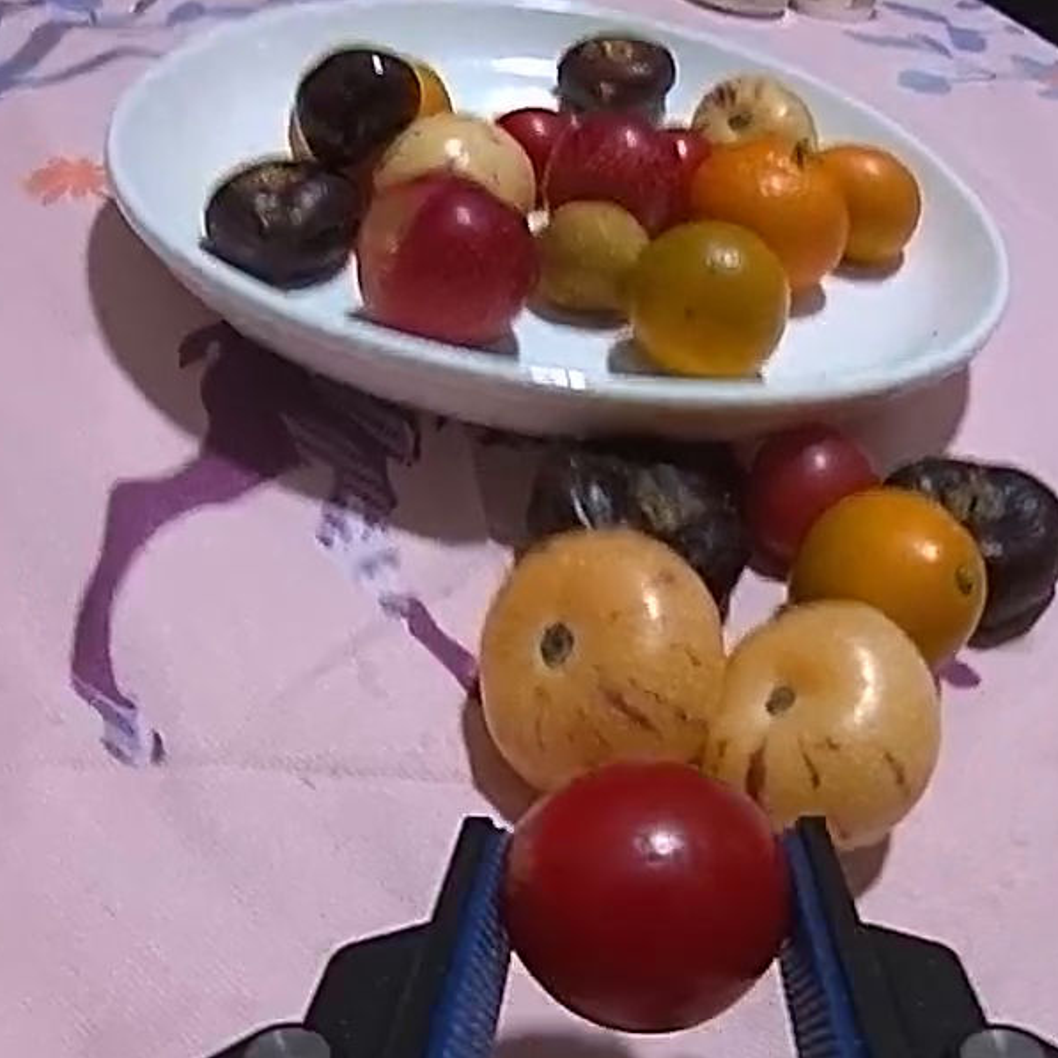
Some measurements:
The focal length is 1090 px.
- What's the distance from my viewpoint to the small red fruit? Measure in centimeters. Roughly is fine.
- 10 centimetres
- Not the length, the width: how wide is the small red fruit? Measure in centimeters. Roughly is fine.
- 3 centimetres
